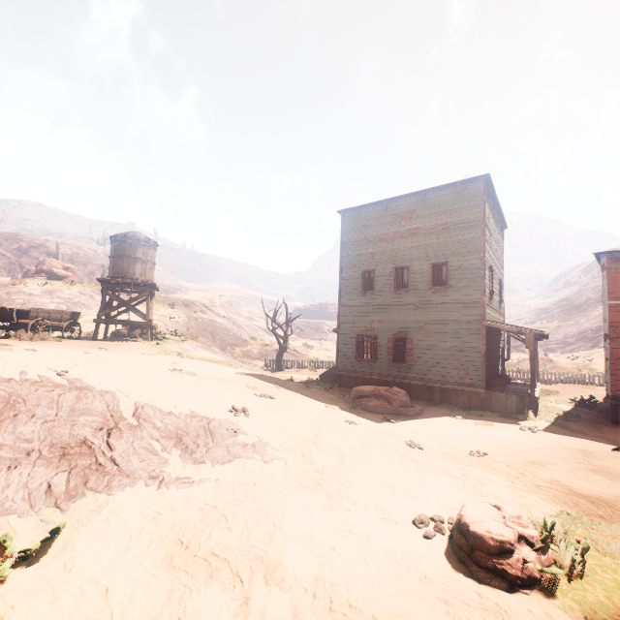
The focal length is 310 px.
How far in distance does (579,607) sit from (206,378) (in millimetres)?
11888

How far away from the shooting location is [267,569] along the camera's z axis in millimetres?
4125

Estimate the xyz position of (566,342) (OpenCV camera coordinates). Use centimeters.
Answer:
(4029, 510, 4875)

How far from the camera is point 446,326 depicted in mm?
15445

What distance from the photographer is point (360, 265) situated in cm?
1870

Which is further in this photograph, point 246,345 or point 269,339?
point 269,339

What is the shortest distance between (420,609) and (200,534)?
10.5 ft

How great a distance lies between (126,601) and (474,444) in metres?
9.50

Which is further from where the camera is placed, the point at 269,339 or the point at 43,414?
the point at 269,339

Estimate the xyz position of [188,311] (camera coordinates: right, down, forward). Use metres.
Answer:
(-14.54, 0.17, 37.06)

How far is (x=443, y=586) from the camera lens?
13.0 feet

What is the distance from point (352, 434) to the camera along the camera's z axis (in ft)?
30.5

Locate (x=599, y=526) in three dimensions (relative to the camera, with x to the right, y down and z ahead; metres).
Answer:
(5.00, 3.74, 5.36)

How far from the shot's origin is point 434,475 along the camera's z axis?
731cm

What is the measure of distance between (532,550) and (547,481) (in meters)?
3.78

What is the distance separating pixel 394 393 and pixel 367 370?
158 inches

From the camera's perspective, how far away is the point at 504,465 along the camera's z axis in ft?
26.5

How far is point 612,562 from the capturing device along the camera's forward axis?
4555 mm

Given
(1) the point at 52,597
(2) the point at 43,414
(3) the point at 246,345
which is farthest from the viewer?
(3) the point at 246,345

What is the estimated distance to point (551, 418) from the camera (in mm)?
12625

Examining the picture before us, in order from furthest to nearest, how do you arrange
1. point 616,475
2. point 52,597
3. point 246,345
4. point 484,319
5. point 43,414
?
point 246,345 → point 484,319 → point 616,475 → point 43,414 → point 52,597

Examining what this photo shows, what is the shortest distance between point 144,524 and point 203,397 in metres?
4.55

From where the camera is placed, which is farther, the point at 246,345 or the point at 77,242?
the point at 77,242
